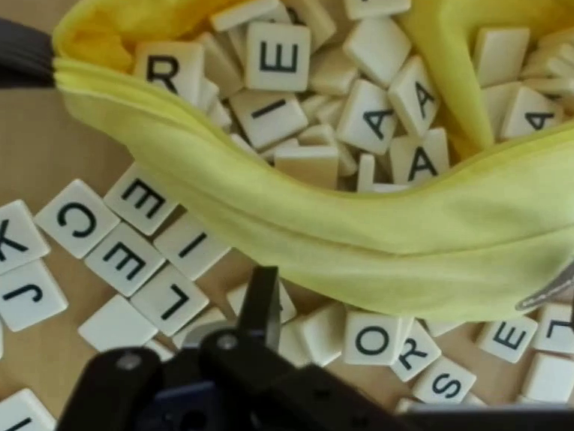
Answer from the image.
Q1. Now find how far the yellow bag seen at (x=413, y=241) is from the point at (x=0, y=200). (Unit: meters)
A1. 0.127 m

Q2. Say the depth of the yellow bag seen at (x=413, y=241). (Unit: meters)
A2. 0.146 m

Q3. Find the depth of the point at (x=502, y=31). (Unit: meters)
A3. 0.172 m

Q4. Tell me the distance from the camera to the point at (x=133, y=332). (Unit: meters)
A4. 0.190 m

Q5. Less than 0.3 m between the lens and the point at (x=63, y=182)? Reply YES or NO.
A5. YES

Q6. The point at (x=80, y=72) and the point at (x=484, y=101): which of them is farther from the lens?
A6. the point at (x=484, y=101)

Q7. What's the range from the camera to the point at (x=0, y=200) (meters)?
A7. 0.178 m

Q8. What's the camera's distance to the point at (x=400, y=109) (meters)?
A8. 0.165 m

